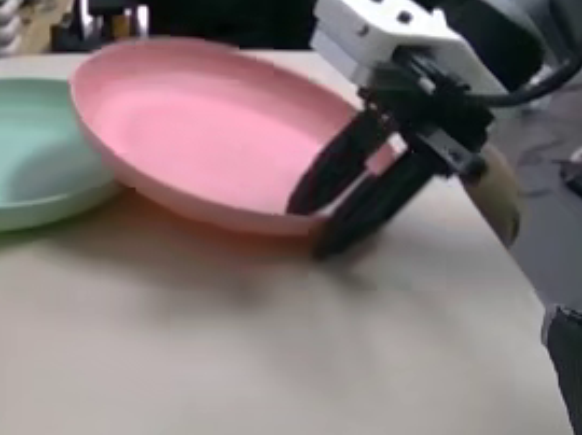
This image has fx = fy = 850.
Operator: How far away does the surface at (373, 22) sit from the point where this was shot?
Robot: 0.374 m
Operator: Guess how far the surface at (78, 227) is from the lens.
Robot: 0.435 m
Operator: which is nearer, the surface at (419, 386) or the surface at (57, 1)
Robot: the surface at (419, 386)
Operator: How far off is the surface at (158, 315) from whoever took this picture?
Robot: 0.373 m
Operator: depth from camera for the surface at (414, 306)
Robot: 0.393 m
